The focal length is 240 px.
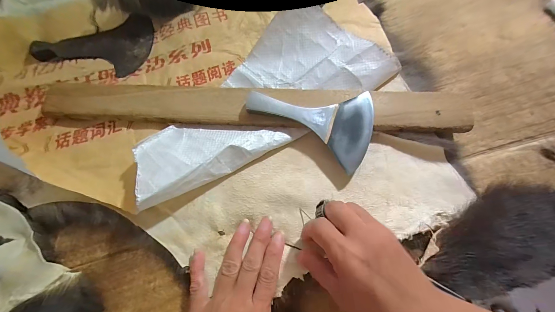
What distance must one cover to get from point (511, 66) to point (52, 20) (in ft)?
2.119

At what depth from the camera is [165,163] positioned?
24.6 cm

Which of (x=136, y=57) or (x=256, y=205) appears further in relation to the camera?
(x=136, y=57)

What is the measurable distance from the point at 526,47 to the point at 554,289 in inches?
48.45

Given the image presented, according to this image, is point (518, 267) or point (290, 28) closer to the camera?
point (518, 267)

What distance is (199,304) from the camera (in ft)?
0.726

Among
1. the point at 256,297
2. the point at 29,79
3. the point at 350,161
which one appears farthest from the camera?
the point at 29,79

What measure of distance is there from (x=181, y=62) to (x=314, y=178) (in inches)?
9.49

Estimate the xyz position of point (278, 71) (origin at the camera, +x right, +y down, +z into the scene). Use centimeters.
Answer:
(0.2, -10.8, 30.9)

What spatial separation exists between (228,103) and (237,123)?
0.026 m

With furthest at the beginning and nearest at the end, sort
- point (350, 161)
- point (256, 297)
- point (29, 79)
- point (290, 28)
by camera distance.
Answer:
point (29, 79) → point (290, 28) → point (350, 161) → point (256, 297)

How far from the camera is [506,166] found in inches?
10.46

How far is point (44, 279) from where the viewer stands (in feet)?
0.803

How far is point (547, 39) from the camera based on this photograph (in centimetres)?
31.9

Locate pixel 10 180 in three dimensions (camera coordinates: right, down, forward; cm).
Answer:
(-30.6, 2.9, 27.9)

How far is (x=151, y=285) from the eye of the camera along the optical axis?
0.803 ft

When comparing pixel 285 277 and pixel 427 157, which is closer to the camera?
pixel 285 277

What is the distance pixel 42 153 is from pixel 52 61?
161 millimetres

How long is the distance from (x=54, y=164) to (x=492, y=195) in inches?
18.44

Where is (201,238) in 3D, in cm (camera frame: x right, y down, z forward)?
(-7.9, 8.5, 25.1)

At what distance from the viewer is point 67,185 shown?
0.257 meters

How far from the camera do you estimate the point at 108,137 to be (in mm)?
294

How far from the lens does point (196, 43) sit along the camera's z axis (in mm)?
348
